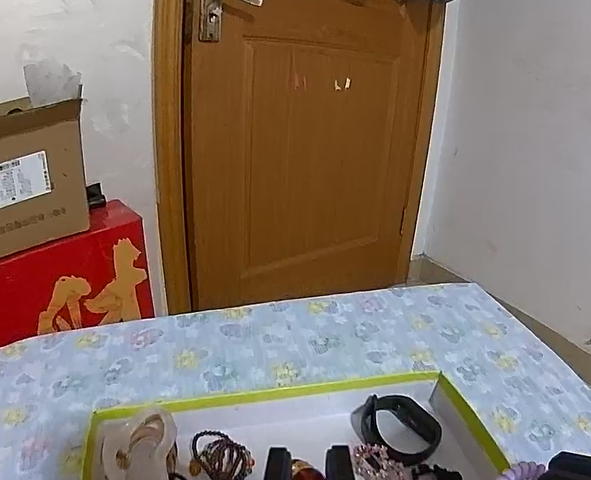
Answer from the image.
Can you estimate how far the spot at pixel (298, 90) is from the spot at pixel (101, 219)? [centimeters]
56.8
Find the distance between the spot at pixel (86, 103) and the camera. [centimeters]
80.3
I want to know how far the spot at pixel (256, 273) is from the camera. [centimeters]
118.4
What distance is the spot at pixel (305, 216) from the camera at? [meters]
1.223
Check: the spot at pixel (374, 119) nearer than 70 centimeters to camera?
No
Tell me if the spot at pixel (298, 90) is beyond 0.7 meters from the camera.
Yes
